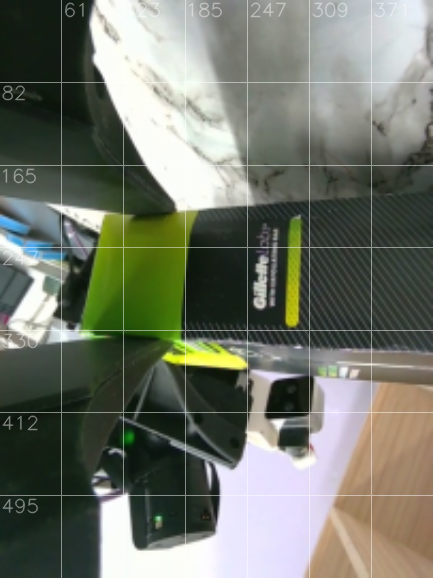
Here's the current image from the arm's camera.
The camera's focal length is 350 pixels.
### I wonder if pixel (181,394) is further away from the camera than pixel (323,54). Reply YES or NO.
YES

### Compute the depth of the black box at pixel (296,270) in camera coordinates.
0.114 metres

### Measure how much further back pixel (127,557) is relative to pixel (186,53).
0.602 metres

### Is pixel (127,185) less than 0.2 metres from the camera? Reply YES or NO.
YES

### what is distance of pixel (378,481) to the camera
0.480 metres

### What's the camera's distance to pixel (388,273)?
0.104 metres

